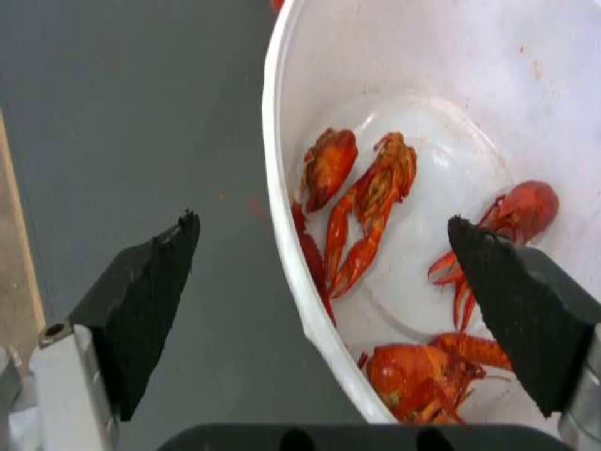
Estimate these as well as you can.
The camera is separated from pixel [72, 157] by 0.194 m.
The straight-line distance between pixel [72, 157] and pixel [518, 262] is 0.239 m.
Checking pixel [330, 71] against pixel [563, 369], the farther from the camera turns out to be pixel [330, 71].
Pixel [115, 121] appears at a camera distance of 0.205 m.
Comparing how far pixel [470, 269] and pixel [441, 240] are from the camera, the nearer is pixel [470, 269].
